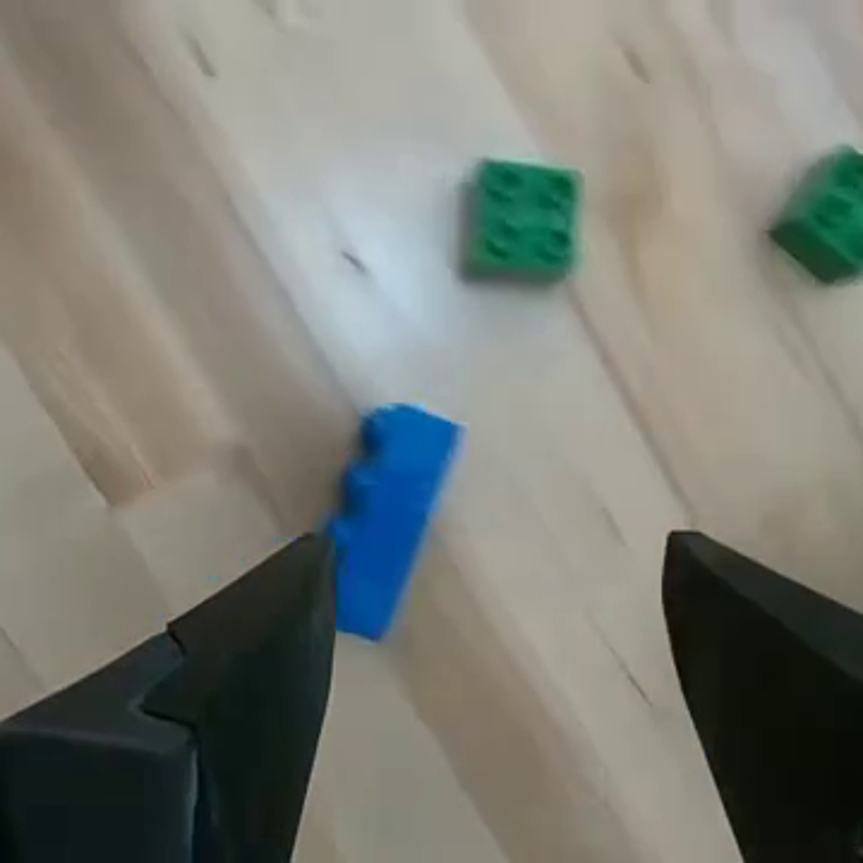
Operator: If one person said the blue block @ 408,442 is left of the green block @ 847,212 and another said the green block @ 847,212 is left of the blue block @ 408,442, which claim would be wrong, the first claim or the second claim?
Robot: the second claim
Operator: In the camera's view, should the gripper head left or right to get from the green block @ 847,212 to the blue block @ 408,442?
Robot: left
Operator: Picture a shutter sliding down over the image from the top. Which gets covered first: the green block @ 847,212 or the blue block @ 408,442?
Robot: the green block
